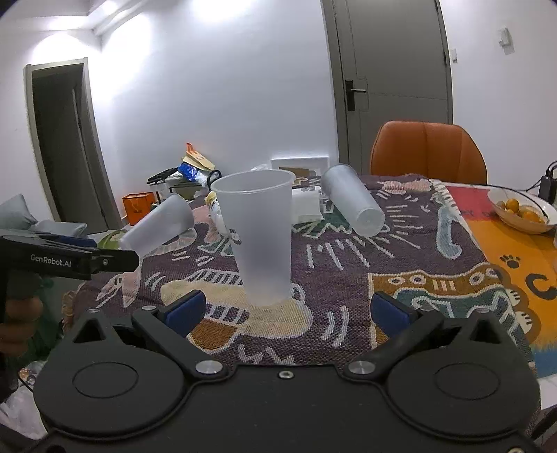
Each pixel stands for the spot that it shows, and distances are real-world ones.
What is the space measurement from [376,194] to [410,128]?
19.28 inches

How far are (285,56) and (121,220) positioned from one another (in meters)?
2.355

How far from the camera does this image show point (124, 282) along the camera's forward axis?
0.360 meters

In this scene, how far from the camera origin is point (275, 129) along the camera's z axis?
1.840 metres

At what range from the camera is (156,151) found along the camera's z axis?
2139mm

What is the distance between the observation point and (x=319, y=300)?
298mm

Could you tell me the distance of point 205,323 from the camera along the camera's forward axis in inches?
11.15

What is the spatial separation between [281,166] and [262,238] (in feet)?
5.750

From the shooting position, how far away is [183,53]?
166.0 centimetres

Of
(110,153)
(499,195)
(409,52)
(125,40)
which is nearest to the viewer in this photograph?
(499,195)

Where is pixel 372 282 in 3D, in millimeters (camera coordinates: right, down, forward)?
(109, 64, 311)

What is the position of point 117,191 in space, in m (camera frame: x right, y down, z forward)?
(-1.831, -0.432, 2.376)

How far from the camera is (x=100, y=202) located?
236.0 centimetres

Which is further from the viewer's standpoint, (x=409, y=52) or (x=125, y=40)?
(x=125, y=40)

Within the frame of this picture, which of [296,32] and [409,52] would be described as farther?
[296,32]

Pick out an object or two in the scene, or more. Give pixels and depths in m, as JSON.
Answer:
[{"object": "cup", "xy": [259, 237], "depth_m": 0.247}]

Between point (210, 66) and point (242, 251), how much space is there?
201.9cm

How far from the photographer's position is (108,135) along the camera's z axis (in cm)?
211.3
